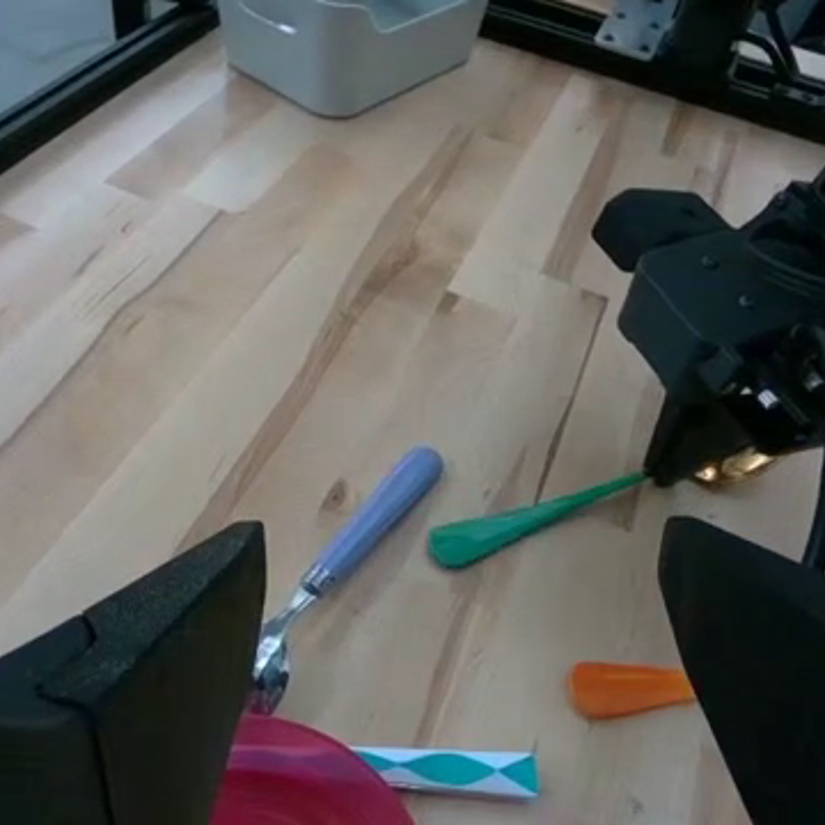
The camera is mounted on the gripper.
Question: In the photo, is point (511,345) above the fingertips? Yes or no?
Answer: Yes

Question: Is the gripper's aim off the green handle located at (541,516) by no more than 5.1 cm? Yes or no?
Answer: No

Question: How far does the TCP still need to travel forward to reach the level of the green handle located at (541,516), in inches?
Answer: About 7.8 in

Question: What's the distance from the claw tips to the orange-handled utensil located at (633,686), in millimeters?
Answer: About 213 mm

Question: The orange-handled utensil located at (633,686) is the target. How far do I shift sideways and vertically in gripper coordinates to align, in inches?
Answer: 3.2 in right, then 5.5 in down

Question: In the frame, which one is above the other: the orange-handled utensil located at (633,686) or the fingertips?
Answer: The fingertips

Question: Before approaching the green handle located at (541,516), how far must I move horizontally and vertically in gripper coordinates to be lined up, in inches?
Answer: 2.1 in right, then 3.8 in down

